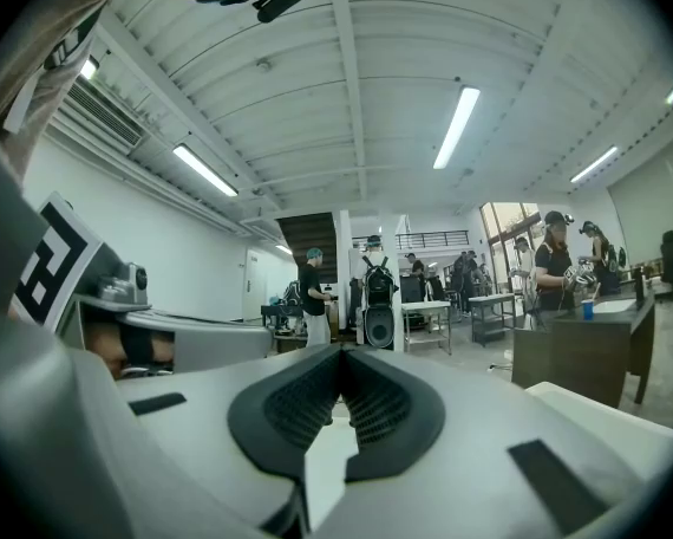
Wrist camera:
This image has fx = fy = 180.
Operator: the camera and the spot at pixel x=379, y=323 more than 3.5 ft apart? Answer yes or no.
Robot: Yes.
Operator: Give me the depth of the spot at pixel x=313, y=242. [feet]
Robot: The camera is 13.1 ft from the spot at pixel x=313, y=242.
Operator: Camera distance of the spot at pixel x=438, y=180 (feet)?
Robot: The camera is 8.5 ft from the spot at pixel x=438, y=180.
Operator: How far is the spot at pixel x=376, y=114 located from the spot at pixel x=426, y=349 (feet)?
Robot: The distance is about 10.7 ft.
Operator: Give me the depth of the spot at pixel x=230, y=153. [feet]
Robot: Depth: 6.0 ft.
